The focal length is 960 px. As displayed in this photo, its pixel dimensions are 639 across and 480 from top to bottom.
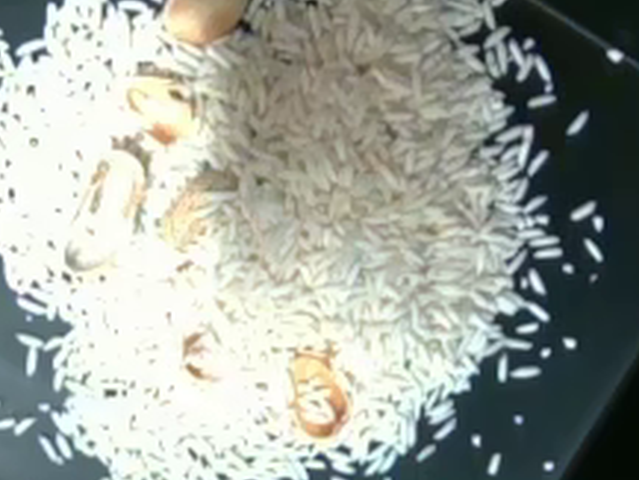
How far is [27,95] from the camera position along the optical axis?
203 millimetres

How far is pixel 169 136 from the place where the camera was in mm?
207

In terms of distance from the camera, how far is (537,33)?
0.217 m

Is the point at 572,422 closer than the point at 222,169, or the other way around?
the point at 222,169

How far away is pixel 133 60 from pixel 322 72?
4.0cm

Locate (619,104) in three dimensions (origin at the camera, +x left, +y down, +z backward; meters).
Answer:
(-0.067, -0.030, -0.221)

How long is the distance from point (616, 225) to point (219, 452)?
0.105 metres

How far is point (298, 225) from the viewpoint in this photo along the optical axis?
21.1cm

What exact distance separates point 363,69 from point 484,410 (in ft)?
0.274

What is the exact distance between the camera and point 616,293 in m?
0.227

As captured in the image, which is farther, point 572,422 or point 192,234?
point 572,422

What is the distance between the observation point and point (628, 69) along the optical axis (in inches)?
8.70

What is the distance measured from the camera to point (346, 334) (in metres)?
0.216

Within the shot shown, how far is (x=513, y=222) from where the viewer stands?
221mm

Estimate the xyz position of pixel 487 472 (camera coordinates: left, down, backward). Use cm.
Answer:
(-4.0, 5.6, -22.8)

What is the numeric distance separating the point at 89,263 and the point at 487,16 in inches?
4.01

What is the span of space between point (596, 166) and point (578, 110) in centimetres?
1.3

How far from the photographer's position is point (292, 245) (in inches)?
8.34

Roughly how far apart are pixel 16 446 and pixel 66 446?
0.45 inches

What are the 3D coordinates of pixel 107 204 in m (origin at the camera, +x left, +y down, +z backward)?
(0.046, -0.007, -0.206)
